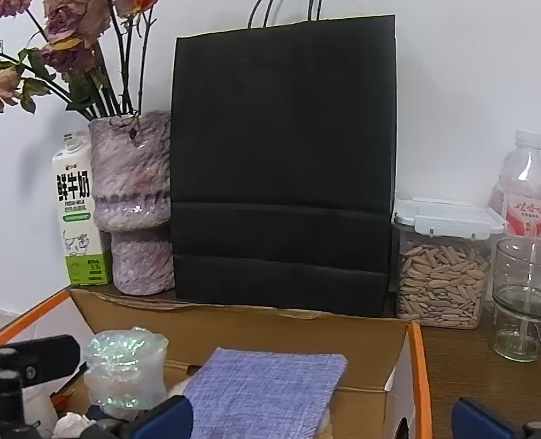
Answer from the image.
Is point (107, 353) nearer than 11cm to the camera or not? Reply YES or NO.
NO

